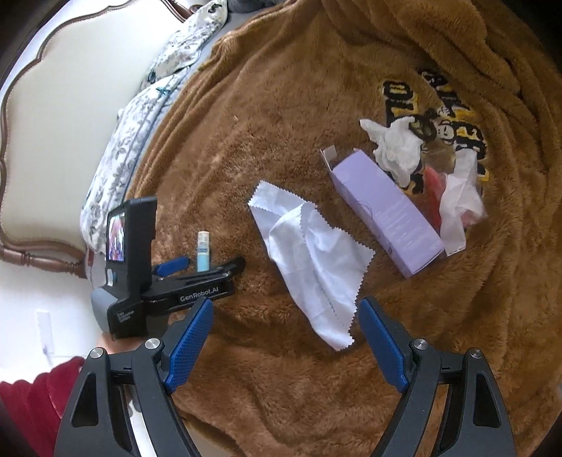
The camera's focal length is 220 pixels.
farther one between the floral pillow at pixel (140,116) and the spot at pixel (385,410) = floral pillow at pixel (140,116)
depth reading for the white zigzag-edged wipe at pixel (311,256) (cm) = 18.5
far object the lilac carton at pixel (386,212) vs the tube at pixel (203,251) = tube
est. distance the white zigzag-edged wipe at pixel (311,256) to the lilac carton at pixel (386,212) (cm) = 7.3
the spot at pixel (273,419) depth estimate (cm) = 16.0
